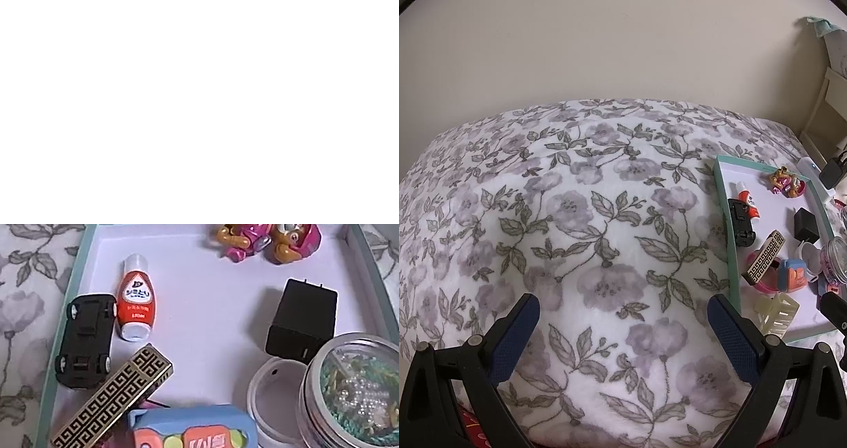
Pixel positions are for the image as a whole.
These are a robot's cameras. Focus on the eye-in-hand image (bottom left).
object width the small red-white bottle near [137, 306] - 28 millimetres
farther from viewpoint the bead jar near [366, 406] vs the black toy car near [85, 339] - The black toy car
